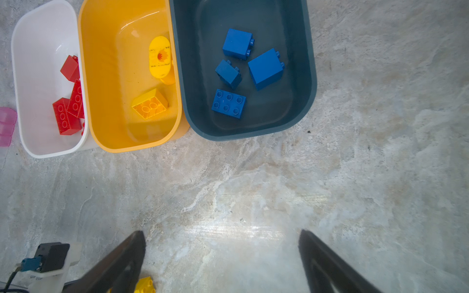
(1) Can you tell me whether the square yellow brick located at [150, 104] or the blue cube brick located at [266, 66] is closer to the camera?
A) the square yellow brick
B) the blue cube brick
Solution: B
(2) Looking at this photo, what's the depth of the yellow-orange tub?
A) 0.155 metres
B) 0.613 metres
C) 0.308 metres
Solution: C
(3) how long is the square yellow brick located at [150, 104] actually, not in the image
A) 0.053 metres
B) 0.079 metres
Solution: A
